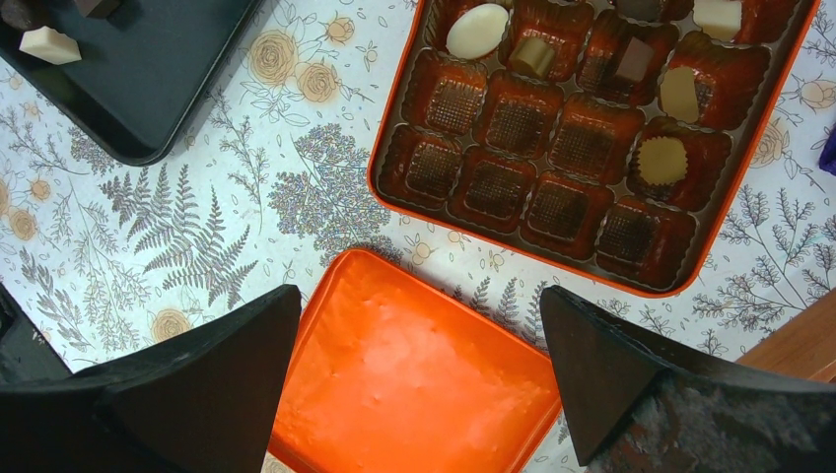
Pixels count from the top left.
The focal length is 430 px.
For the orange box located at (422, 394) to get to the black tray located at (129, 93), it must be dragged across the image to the left.
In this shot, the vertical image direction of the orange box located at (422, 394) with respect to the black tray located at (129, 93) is down.
